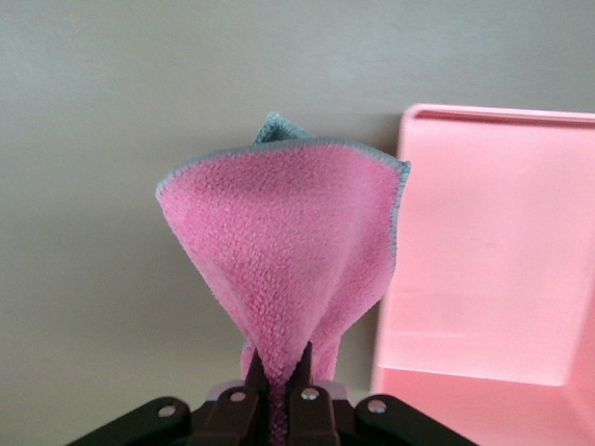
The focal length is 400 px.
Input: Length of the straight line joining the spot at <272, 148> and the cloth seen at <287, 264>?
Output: ~4.7 centimeters
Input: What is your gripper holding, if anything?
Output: A pink and blue-gray cloth
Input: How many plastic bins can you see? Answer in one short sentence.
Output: There is one plastic bin in view.
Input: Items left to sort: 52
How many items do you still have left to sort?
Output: 52 items
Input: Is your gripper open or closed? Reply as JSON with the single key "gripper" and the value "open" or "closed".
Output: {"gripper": "closed"}
